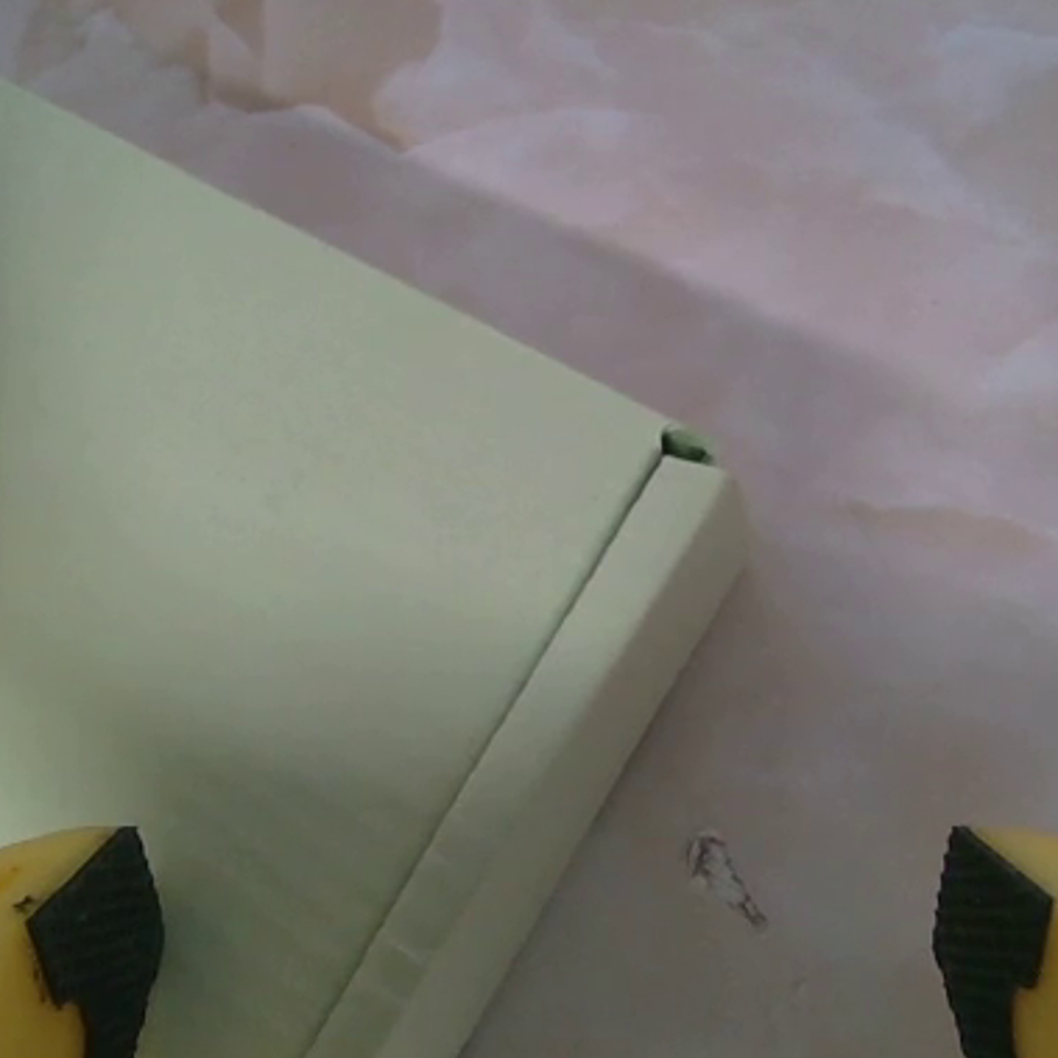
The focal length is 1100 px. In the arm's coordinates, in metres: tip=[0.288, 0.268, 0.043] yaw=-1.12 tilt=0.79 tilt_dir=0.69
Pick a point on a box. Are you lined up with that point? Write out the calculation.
Box: at (221, 548)
Spot straight below the gripper: (557, 882)
Error right in the picture ≈ -0.028 m
Error up in the picture ≈ 0.029 m
Picture right, in the arm's axes = (cos(yaw), sin(yaw)) = (cos(-1.12), sin(-1.12)) = (0.436, -0.900)
Picture up, in the arm's axes = (-sin(yaw), cos(yaw)) = (0.900, 0.436)
Move = error right × picture right + error up × picture up = -0.028 × (0.436, -0.900) + 0.029 × (0.900, 0.436) = (0.014, 0.038) m
Target = tip + move = (0.288, 0.268) + (0.014, 0.038) = (0.302, 0.306) m
Length of the move = √(0.014² + 0.038²) = 0.040 m
Lined up (within 0.02 m)? 0.040 ≥ 0.02, so no
